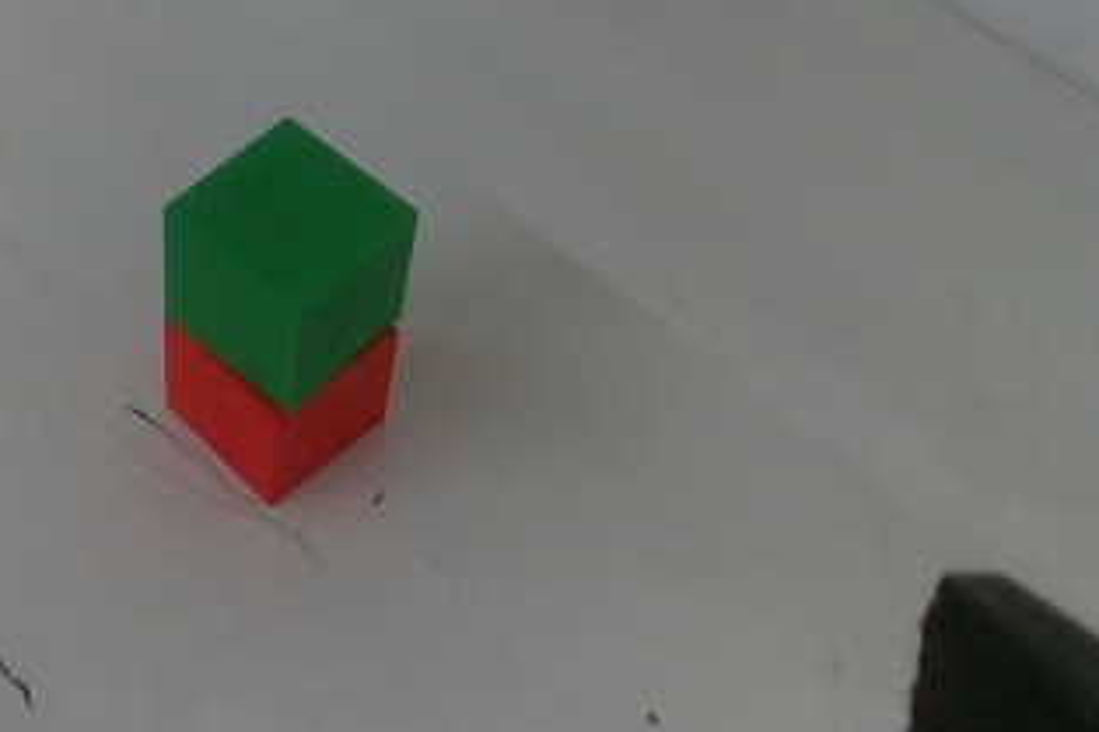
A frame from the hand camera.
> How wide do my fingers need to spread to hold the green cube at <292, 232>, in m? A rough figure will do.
About 0.07 m.
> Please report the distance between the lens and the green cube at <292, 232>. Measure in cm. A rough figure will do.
I'd estimate 42 cm.
